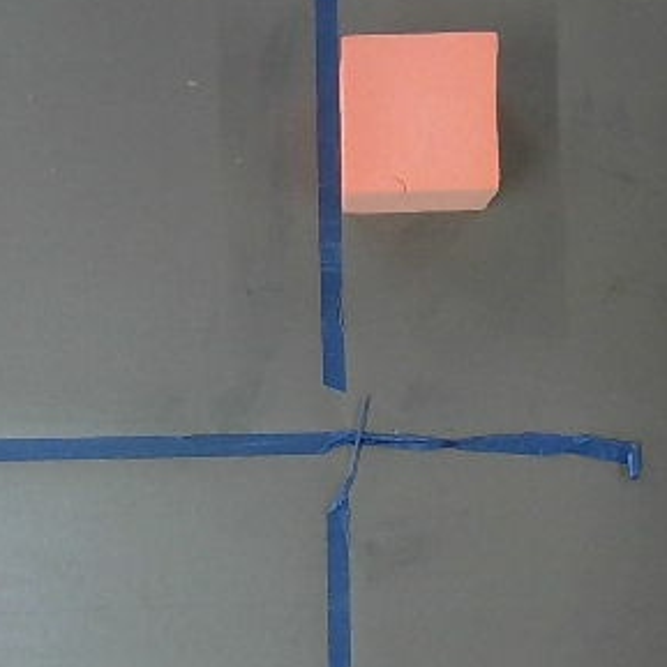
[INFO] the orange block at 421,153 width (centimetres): 6.0
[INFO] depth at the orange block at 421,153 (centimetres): 41.5
